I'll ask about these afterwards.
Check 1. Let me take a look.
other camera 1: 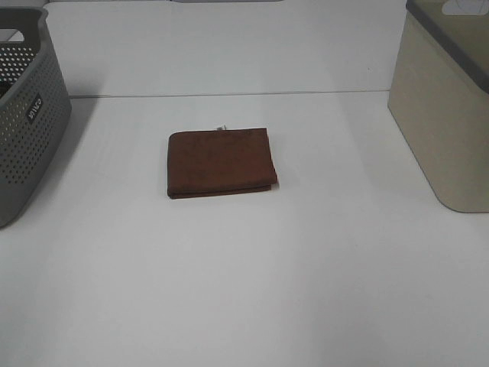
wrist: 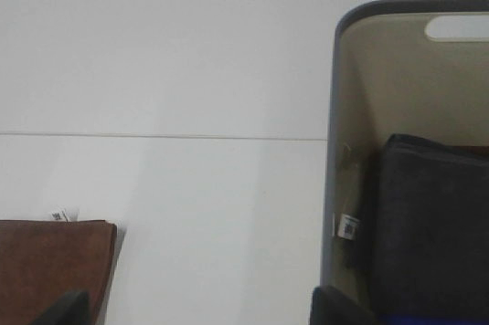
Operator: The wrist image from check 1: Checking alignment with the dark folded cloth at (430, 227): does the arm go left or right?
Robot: Right.
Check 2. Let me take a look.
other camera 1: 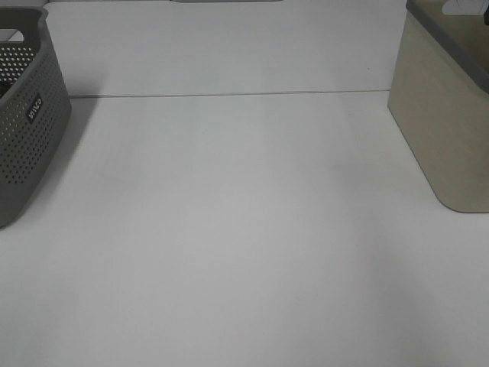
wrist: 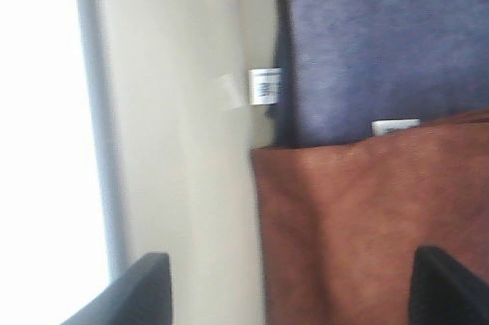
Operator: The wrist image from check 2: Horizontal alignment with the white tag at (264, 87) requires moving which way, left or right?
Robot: Left.
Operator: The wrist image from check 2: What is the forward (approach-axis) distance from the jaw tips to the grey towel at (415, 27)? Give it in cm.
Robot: 24.6 centimetres.
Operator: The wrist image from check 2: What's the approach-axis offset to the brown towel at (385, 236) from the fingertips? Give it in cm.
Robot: 17.8 centimetres.
